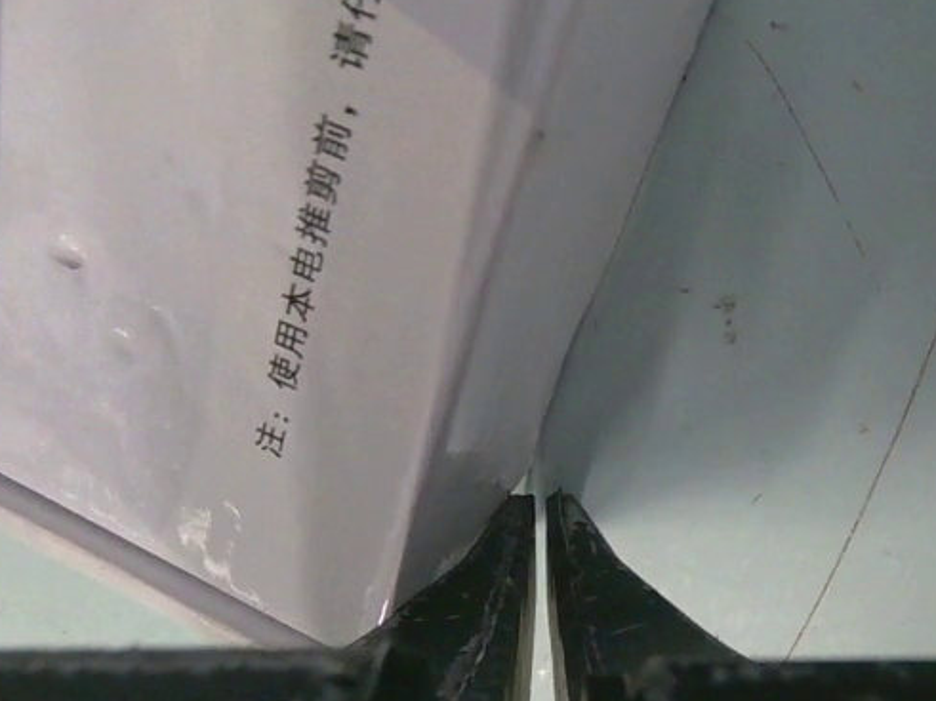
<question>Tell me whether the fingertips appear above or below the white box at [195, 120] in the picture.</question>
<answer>The fingertips appear below the white box at [195, 120] in the picture.</answer>
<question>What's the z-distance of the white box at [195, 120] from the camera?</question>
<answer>Roughly 8 cm.</answer>
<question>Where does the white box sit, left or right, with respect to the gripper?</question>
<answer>Confirmed: left.</answer>
